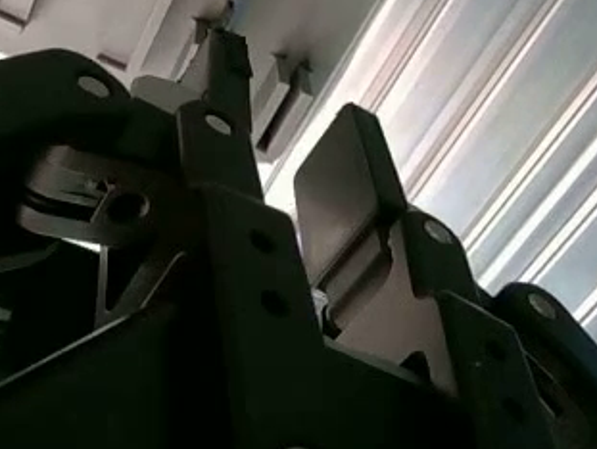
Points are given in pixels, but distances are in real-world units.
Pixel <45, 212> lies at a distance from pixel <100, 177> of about 1 cm.
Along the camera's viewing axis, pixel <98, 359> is 8 cm out.
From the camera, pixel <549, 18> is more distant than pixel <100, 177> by 21 cm.
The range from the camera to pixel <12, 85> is 10 cm.
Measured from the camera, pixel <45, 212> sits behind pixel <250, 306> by 2 cm.
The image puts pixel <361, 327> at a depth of 12 cm.
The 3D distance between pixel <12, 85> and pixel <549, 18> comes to 26 cm.
